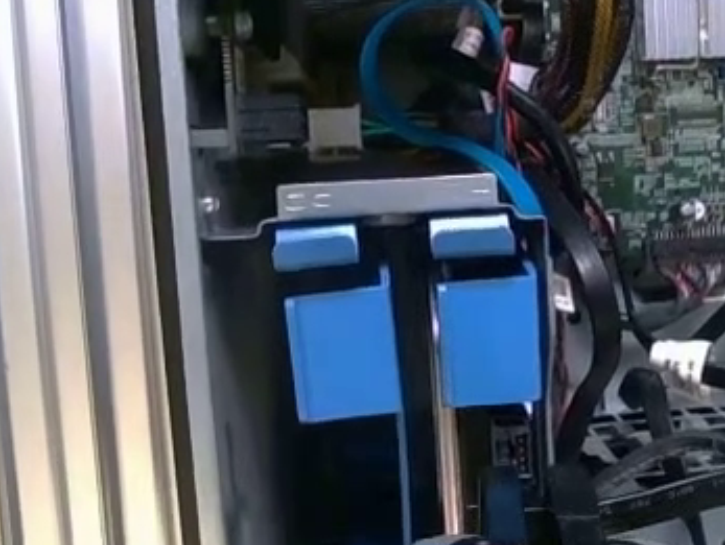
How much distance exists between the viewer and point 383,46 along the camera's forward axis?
0.231 meters

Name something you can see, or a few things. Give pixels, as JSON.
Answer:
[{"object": "blue cable", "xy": [423, 51]}]

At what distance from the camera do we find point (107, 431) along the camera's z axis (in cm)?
33.1

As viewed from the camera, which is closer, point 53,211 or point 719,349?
point 719,349

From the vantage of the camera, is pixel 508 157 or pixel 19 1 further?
pixel 19 1

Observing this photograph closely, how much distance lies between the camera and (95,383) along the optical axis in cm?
32.9

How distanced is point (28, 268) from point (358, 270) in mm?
199

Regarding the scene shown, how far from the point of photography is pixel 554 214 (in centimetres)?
20.6

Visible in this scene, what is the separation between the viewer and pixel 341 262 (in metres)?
0.165

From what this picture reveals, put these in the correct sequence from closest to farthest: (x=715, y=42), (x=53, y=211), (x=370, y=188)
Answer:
(x=370, y=188) → (x=715, y=42) → (x=53, y=211)

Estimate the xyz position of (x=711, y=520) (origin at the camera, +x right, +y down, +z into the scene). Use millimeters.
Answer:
(100, 72, 228)

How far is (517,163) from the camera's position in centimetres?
21.4

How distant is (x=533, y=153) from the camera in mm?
225

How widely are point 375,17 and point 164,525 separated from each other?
0.212 metres

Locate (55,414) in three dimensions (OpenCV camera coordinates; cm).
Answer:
(-11.5, 5.4, 33.1)

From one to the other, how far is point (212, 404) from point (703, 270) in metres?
0.204

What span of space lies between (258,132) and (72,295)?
6.87 inches

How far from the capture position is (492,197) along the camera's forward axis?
6.48 inches
